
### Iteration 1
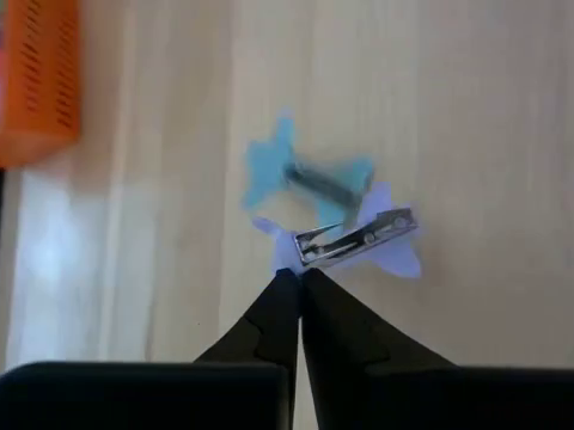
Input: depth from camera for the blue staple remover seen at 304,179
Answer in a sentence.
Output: The distance from the camera to the blue staple remover seen at 304,179 comes out to 17.6cm.

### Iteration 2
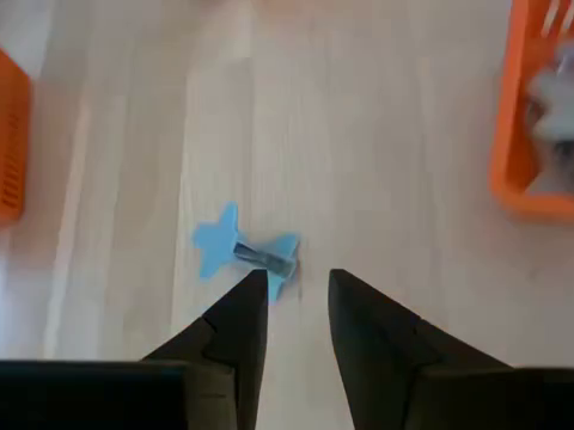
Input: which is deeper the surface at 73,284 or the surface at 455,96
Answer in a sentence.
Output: Between the surface at 73,284 and the surface at 455,96, the greater distance from the camera belongs to the surface at 73,284.
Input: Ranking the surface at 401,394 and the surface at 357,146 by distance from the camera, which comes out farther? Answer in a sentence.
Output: For the surface at 401,394 versus the surface at 357,146, the deeper object is the surface at 357,146.
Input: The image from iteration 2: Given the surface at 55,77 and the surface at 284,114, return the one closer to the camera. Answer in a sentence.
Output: In the depth comparison of the surface at 55,77 and the surface at 284,114, the closer one is the surface at 284,114.
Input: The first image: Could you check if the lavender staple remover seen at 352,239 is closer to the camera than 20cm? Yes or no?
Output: Yes
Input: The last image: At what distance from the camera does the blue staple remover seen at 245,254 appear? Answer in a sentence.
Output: The blue staple remover seen at 245,254 appears at a camera distance of 20.9cm.
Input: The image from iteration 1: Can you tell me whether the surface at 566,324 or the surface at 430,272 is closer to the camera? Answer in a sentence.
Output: Checking the surface at 566,324 against the surface at 430,272, the one with less depth is the surface at 566,324.
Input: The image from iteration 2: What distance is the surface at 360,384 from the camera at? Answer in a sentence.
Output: Looking through the camera, the surface at 360,384 is about 8.0cm away.
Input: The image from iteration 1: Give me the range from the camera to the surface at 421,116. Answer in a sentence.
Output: Seen from the camera, the surface at 421,116 lies at a depth of 15.5cm.
